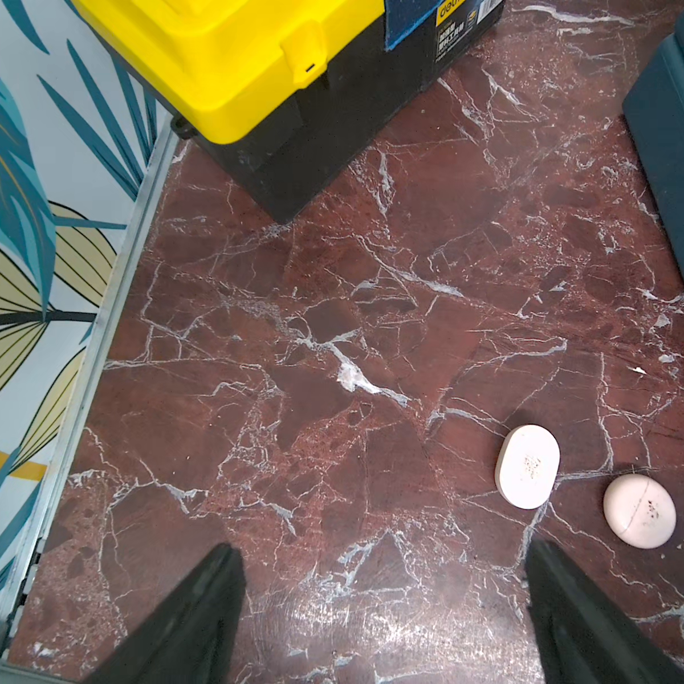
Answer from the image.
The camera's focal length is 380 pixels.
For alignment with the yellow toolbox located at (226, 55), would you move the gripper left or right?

left

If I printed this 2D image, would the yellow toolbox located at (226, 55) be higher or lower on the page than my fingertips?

higher

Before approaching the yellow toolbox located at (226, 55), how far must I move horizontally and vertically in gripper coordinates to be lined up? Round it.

left: 3 in, up: 5 in

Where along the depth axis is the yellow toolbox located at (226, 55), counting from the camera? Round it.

approx. 8 in

